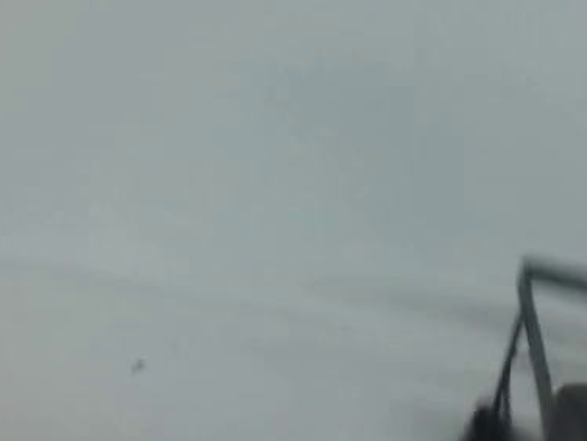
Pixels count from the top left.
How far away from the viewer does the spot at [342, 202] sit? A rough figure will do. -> 62 cm.
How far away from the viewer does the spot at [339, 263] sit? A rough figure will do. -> 65 cm.
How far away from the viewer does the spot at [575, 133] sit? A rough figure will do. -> 59 cm.
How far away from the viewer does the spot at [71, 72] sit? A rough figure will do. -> 57 cm.
